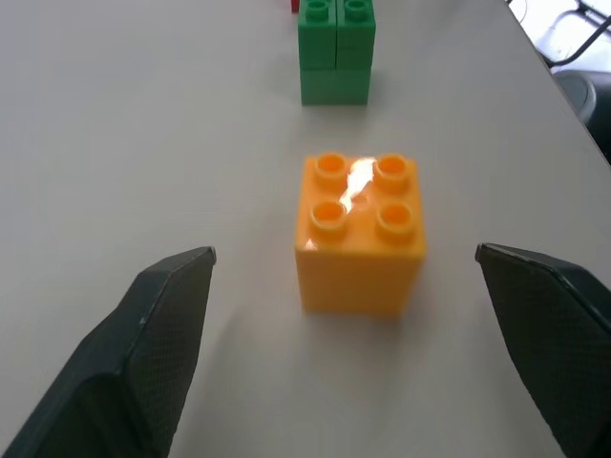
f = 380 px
Input: Please work out how wide the yellow-orange cube is.
A) 14 millimeters
B) 31 millimeters
Output: B
Input: Along whichever side is longest, how long is the yellow-orange cube?
A) 25 millimeters
B) 45 millimeters
Output: B
